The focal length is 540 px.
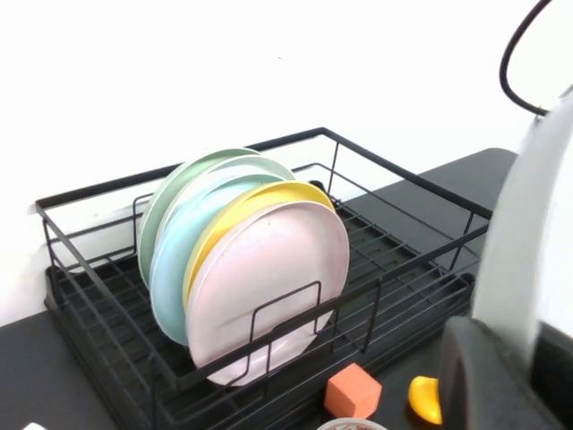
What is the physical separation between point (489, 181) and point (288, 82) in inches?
18.67

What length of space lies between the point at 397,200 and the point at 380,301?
11.58 inches

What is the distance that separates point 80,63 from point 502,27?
0.787 metres

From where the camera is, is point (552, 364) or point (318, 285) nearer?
point (552, 364)

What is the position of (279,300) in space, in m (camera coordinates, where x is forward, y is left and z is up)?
(0.538, 0.004, -0.079)

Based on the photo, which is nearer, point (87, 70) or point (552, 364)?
point (552, 364)

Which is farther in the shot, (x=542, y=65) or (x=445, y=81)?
(x=542, y=65)

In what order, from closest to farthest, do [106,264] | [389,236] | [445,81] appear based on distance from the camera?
[106,264], [389,236], [445,81]

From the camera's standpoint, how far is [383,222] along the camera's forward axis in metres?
0.863

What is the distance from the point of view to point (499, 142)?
3.908ft

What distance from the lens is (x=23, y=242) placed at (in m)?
0.601

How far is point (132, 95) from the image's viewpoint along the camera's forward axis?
610 millimetres

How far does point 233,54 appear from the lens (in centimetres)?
67.0

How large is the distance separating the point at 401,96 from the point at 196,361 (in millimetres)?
617

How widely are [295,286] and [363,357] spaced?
117mm

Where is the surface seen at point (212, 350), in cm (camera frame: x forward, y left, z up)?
(49.1, 6.4, -11.7)

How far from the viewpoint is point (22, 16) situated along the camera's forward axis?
50.5cm

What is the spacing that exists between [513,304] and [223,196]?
42.2cm

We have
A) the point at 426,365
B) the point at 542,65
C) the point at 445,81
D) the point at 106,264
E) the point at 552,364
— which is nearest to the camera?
the point at 552,364

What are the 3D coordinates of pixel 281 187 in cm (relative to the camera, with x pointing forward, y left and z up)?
(50.9, 0.2, 3.2)

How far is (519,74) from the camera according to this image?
112.1 cm

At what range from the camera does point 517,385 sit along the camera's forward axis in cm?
8.4

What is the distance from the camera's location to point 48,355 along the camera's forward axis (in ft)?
1.904
